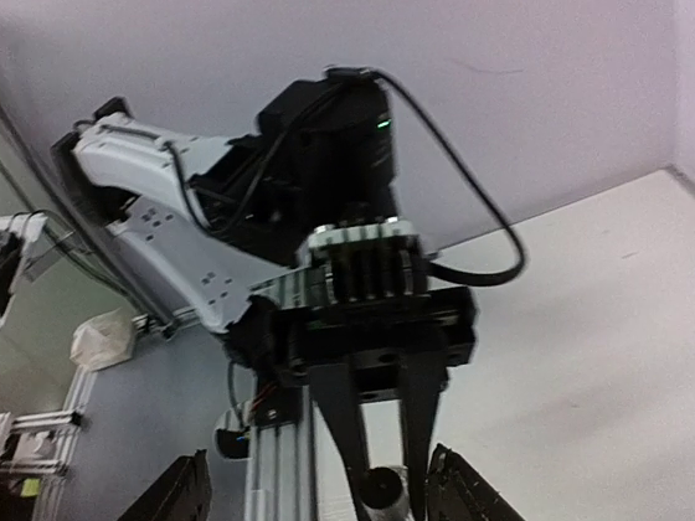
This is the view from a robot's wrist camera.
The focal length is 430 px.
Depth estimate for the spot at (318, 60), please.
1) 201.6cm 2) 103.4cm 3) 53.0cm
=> 3)
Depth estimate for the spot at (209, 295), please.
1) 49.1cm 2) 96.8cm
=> 1)
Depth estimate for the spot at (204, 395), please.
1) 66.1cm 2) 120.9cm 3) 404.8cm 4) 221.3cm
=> 1)
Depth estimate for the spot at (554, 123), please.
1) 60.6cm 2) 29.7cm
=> 1)
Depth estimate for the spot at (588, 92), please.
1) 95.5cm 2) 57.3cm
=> 2)
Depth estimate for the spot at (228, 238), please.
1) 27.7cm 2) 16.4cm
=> 1)
